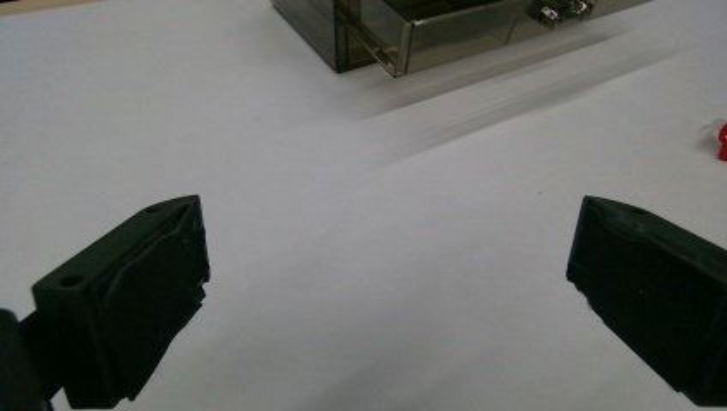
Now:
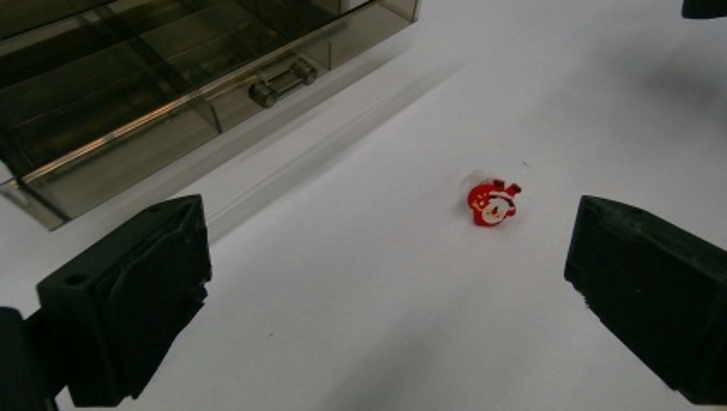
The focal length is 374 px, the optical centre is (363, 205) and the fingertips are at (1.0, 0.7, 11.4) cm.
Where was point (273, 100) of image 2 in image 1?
[558, 24]
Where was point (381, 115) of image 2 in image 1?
[611, 72]
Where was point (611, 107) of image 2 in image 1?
out of view
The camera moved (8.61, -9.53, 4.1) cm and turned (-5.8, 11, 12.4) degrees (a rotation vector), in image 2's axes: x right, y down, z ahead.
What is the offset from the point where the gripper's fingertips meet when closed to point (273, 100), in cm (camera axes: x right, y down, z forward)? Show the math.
Match in image 1: (558, 24)
Lens distortion: small
Corrected for the turn = (558, 24) rotated by (5.8, -11, -12.4) degrees = (437, -41)
Disparity in x = 437 − 273 = 164 px
Pixels from centre = 437 − 363 = 74 px
Depth = (focal length × move right − pixels from centre × move ahead) ÷ disparity = (374 × 8.61 − 74 × 4.1) ÷ 164 = (3220.14 − 303.4) ÷ 164 = 2916.74 ÷ 164 = 17.8 cm
Right of the camera = (x − centre x) × depth ÷ focal length = (273 − 363) × 17.8 ÷ 374 = -4.3 cm
Down from the camera = (y − centre y) × depth ÷ focal length = (100 − 205) × 17.8 ÷ 374 = -5.0 cm
From the fingertips = (right, down, depth) − fingertips = (-4.3, -5.0, 17.8) − (1.0, 0.7, 11.4) = (-5.3, -5.7, 6.4) cm
Between the fingers? no
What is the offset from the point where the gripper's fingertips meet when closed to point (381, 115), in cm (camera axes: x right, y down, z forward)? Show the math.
Match in image 1: (611, 72)
Lens distortion: small
Corrected for the turn = (611, 72) rotated by (5.8, -11, -12.4) degrees = (492, 2)
Disparity in y = 2 − 115 = -113 px
Pixels from centre = 2 − 205 = -203 px
Depth = (focal length × move down − pixels from centre × move ahead) ÷ disparity = (374 × (-9.53) − (-203) × 4.1) ÷ (-113) = (-3564.22 − (-832.3)) ÷ (-113) = -2731.92 ÷ (-113) = 24.2 cm
Right of the camera = (x − centre x) × depth ÷ focal length = (381 − 363) × 24.2 ÷ 374 = 1.2 cm
Down from the camera = (y − centre y) × depth ÷ focal length = (115 − 205) × 24.2 ÷ 374 = -5.8 cm
From the fingertips = (right, down, depth) − fingertips = (1.2, -5.8, 24.2) − (1.0, 0.7, 11.4) = (0.2, -6.5, 12.8) cm
Between the fingers? no
